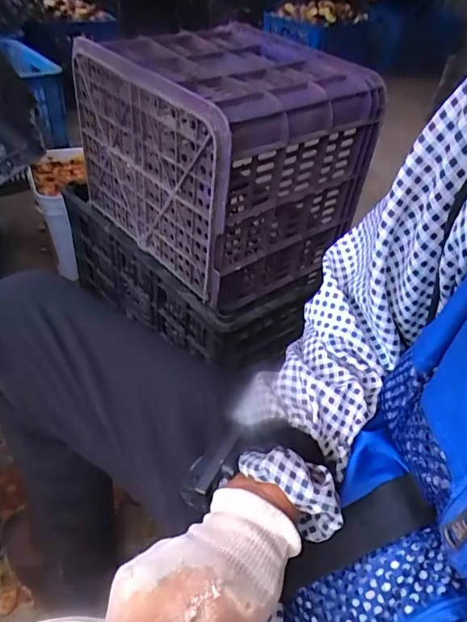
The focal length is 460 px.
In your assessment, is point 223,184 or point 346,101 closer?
point 223,184

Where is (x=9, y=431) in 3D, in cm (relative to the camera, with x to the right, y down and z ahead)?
(-22.1, 11.9, 45.3)

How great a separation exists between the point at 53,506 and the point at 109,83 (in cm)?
53.7

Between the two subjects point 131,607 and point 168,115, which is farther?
point 168,115

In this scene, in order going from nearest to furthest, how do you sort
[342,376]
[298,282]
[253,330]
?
[342,376] → [253,330] → [298,282]

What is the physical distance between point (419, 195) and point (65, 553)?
49.8 cm

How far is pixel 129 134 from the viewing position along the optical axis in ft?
2.13

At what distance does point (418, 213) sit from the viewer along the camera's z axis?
0.29 m

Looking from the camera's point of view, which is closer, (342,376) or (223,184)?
(342,376)

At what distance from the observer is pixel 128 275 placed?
82.6 centimetres

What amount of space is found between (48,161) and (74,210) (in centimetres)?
27.1

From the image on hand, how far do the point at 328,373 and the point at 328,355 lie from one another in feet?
0.05

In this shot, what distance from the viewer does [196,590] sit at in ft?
0.71

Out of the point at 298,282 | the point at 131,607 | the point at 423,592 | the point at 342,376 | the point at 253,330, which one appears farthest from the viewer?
the point at 298,282

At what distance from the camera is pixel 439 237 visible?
0.27 metres

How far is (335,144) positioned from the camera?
659 millimetres

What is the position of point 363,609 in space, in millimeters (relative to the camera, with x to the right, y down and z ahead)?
(78, 178, 274)

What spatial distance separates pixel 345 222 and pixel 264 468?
1.979ft

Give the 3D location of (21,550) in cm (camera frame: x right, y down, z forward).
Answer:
(-27.8, 31.4, 60.3)

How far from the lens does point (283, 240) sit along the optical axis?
2.335ft

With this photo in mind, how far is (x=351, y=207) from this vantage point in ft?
2.54

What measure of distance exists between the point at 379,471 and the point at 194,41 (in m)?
0.73

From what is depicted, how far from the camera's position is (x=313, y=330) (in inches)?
14.66
